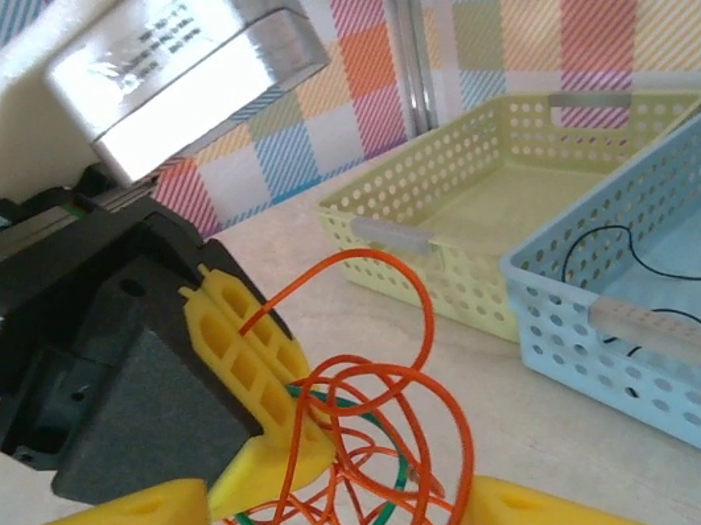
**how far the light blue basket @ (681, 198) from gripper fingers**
0.444 m.

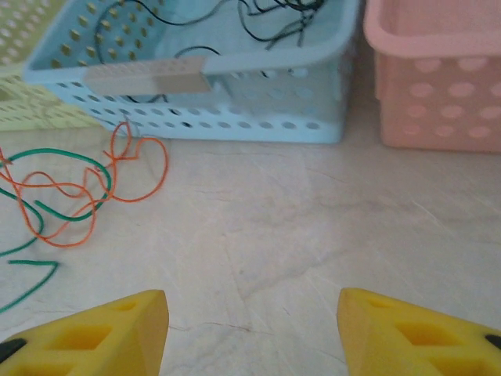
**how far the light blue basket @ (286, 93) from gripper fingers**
0.104 m.

